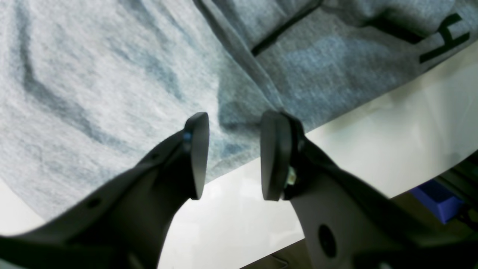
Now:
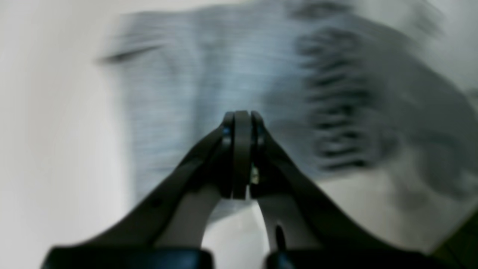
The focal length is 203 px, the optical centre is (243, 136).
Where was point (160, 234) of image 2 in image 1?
on the gripper
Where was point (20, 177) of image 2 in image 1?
out of view
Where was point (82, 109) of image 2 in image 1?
out of view
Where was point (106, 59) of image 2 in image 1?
out of view
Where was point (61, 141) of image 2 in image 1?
out of view
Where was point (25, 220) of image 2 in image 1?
out of view
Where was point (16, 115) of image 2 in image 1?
out of view
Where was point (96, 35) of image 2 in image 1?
out of view
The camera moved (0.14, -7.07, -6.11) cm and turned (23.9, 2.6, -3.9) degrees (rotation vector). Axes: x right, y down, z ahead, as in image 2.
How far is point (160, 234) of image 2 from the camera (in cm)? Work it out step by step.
Match in image 1: it moves with the camera, so can't triangulate
Depth by eye ≈ 5.2 cm
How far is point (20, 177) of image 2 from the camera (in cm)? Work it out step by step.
Match in image 1: out of view, so can't triangulate
Depth by eye ≈ 20.4 cm
